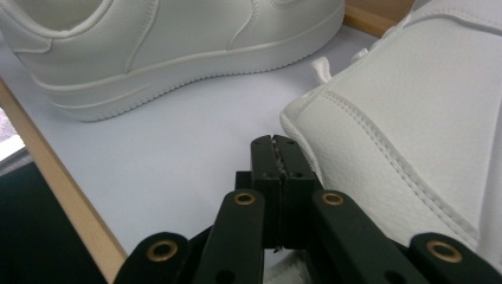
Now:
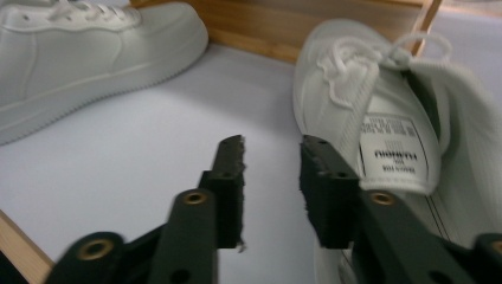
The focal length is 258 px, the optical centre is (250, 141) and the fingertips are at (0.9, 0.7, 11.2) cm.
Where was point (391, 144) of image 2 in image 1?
out of view
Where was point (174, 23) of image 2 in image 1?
out of view
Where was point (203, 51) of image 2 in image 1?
[335, 33]
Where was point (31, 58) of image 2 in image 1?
[148, 22]
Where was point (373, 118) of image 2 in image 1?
out of view
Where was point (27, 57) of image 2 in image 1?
[144, 20]
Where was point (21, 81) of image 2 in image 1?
[130, 50]
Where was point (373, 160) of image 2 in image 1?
out of view
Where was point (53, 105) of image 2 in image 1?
[155, 82]
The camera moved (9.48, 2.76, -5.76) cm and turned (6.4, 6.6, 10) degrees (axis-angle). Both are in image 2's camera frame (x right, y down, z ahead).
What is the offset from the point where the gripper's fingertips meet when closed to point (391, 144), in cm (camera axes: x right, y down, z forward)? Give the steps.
In image 1: out of view, so can't triangulate
Estimated depth ≈ 10.3 cm
Right of the camera = (x − centre x) × depth / focal length = (391 − 250) × 10.3 / 258 = 5.6 cm
Down from the camera = (y − centre y) × depth / focal length = (144 − 141) × 10.3 / 258 = 0.1 cm
Offset = (right, down, depth) − fingertips = (5.6, 0.1, 10.3) − (0.9, 0.7, 11.2) = (4.7, -0.6, -0.9) cm
Is that point where the fingertips would close? maybe
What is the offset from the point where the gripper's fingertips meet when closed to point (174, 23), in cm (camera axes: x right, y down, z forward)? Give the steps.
In image 1: out of view, so can't triangulate
Estimated depth ≈ 29.0 cm
Right of the camera = (x − centre x) × depth / focal length = (174 − 250) × 29.0 / 258 = -8.5 cm
Down from the camera = (y − centre y) × depth / focal length = (23 − 141) × 29.0 / 258 = -13.3 cm
Offset = (right, down, depth) − fingertips = (-8.5, -13.3, 29.0) − (0.9, 0.7, 11.2) = (-9.4, -14.0, 17.8) cm
Is that point where the fingertips would close? no
